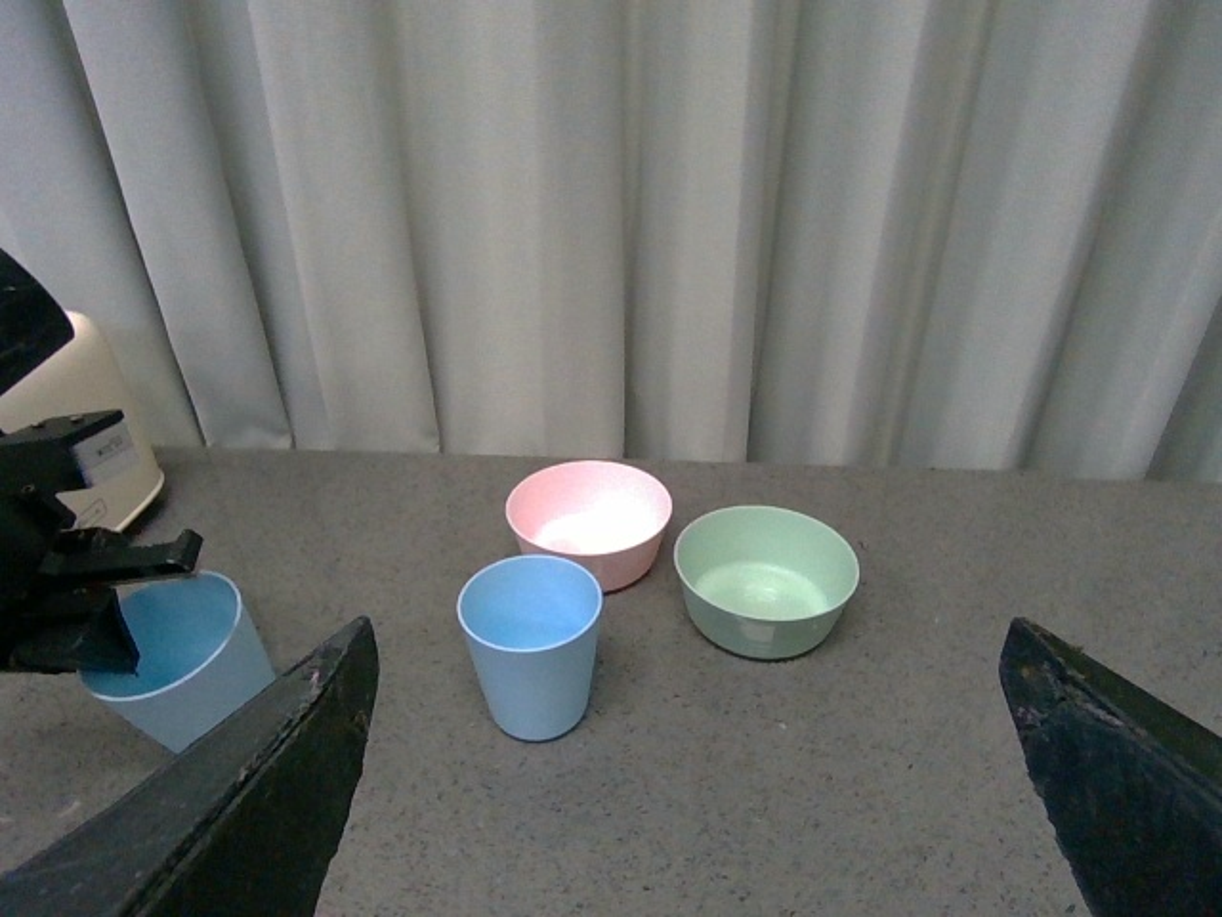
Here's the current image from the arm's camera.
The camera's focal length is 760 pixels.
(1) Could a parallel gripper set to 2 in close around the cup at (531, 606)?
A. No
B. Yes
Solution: A
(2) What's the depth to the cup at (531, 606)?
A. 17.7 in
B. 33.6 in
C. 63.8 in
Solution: A
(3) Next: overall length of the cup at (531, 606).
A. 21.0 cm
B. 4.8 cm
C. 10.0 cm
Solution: C
